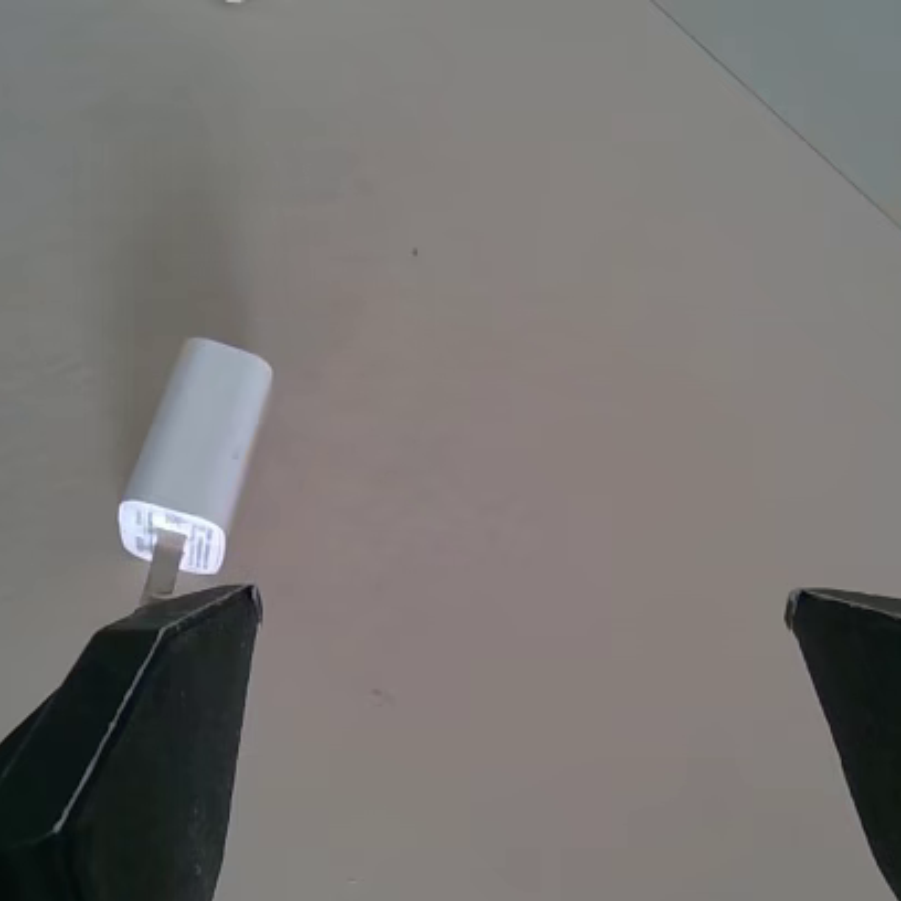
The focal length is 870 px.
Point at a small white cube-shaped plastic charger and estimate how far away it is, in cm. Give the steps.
Position in the image: (188, 475)
Edges: (146, 442), (246, 469)
Apparent size = √((246 − 146)² + (469 − 442)²) = 104 px
Real size ≈ 2.4 cm
Depth = focal length × real size ÷ apparent size = 870 × 2.4 ÷ 104 = 20.1 cm
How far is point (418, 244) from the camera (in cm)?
29.4
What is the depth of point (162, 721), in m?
0.073
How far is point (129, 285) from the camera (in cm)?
24.7
